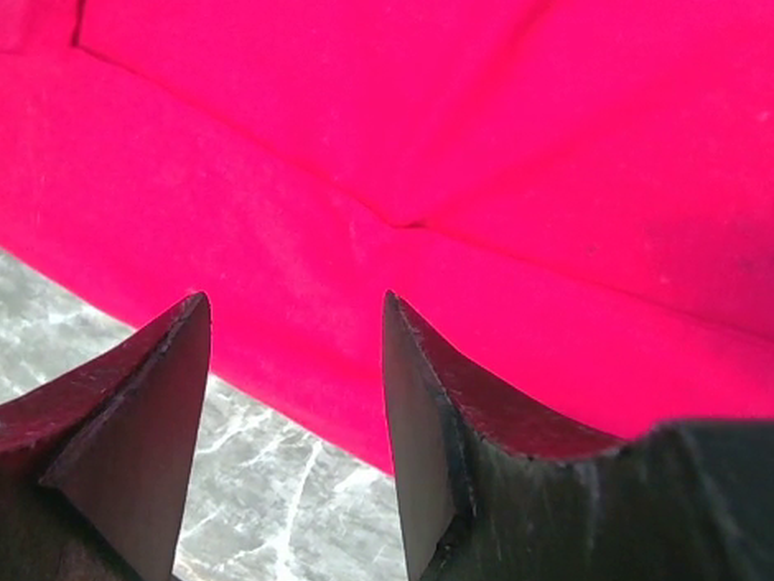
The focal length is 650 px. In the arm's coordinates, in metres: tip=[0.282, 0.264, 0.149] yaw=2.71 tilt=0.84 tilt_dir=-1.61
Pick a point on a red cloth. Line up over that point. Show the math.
Red cloth: at (506, 84)
Spot straight below the gripper: (432, 241)
Offset right in the picture ≈ 0.028 m
Offset up in the picture ≈ 0.063 m
Picture right, in the arm's axes = (cos(yaw), sin(yaw)) = (cos(2.71), sin(2.71)) = (-0.908, 0.418)
Picture up, in the arm's axes = (-sin(yaw), cos(yaw)) = (-0.418, -0.908)
Move = offset right × picture right + offset up × picture up = 0.028 × (-0.908, 0.418) + 0.063 × (-0.418, -0.908) = (-0.052, -0.046) m
New position = tip + move = (0.282, 0.264) + (-0.052, -0.046) = (0.230, 0.218) m
Distance to move = √((-0.052)² + (-0.046)²) = 0.069 m
Already lined up (within 0.02 m)? 0.069 ≥ 0.02, so no
